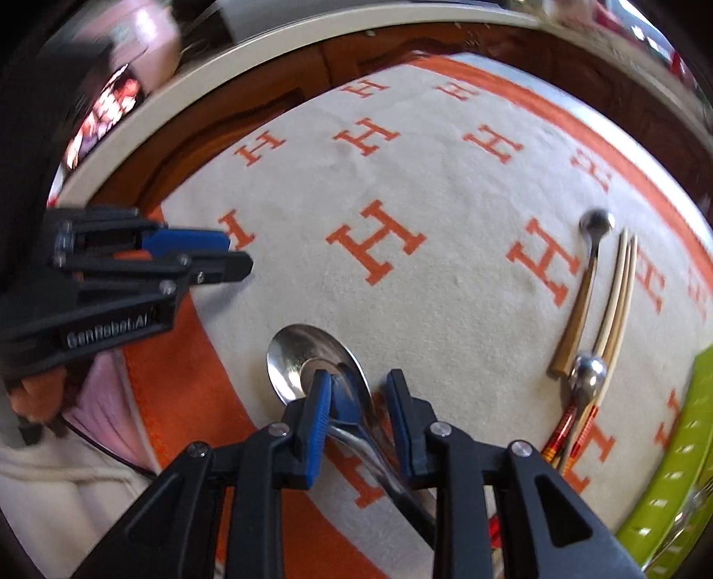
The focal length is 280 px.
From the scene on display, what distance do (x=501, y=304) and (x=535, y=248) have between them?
0.05m

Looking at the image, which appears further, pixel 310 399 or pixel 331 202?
pixel 331 202

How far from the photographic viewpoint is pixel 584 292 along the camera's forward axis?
0.12 meters

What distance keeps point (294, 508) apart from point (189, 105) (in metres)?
0.42

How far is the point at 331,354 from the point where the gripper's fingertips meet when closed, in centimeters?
1.9

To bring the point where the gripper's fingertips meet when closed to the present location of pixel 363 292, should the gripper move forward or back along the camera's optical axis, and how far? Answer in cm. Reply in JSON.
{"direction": "forward", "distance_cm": 2.2}

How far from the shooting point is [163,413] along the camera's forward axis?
0.14 m

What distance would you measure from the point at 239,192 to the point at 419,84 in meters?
0.24

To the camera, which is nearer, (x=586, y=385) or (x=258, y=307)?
(x=586, y=385)

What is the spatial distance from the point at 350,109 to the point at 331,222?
160mm

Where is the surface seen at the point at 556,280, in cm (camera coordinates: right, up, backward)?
(12.1, 1.6, -13.3)

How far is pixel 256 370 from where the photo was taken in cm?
14.5

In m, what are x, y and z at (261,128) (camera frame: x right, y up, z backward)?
(-0.109, 0.202, -0.247)

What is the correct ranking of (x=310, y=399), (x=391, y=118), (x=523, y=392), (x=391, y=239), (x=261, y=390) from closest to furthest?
1. (x=310, y=399)
2. (x=523, y=392)
3. (x=261, y=390)
4. (x=391, y=239)
5. (x=391, y=118)

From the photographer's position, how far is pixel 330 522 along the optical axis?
10.7cm

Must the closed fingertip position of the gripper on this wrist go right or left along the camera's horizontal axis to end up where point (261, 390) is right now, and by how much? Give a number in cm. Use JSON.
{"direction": "left", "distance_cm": 5.4}

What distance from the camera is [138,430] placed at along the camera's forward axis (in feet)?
0.46

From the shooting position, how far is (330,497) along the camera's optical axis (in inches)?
4.45

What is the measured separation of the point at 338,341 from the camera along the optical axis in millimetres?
130

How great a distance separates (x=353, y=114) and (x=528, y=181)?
0.18m

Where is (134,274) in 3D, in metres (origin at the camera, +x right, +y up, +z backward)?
(-0.085, 0.013, -0.078)

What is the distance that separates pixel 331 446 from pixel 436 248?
0.12m

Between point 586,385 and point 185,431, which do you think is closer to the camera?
point 586,385

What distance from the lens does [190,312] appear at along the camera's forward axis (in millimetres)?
167

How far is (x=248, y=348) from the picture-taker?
15.0 centimetres

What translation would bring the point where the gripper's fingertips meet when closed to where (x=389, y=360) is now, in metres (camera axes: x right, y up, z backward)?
(0.015, 0.010, -0.006)

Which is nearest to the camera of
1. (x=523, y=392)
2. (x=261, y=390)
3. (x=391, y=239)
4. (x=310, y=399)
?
(x=310, y=399)
